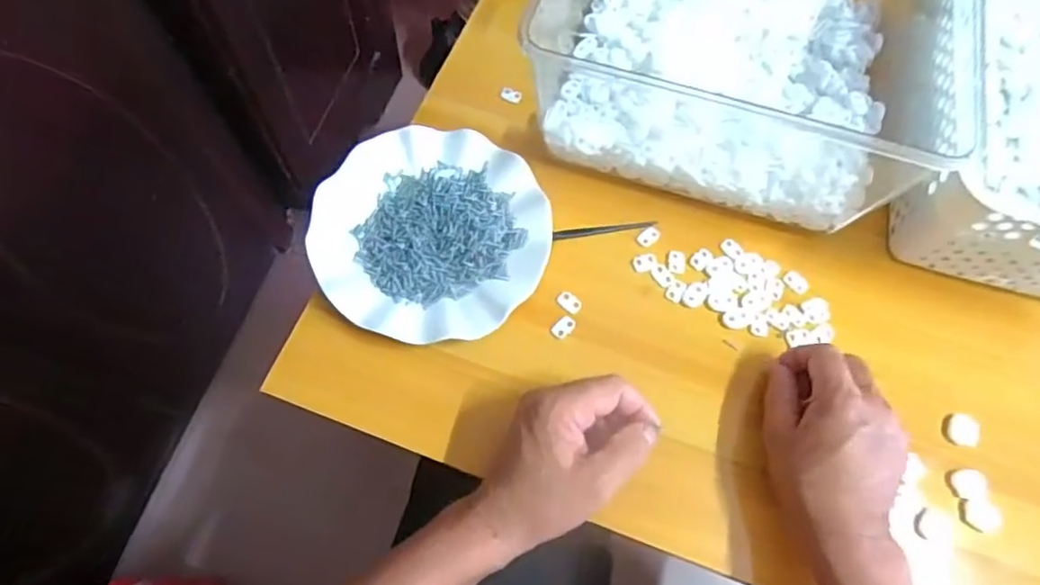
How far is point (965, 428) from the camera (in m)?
0.439
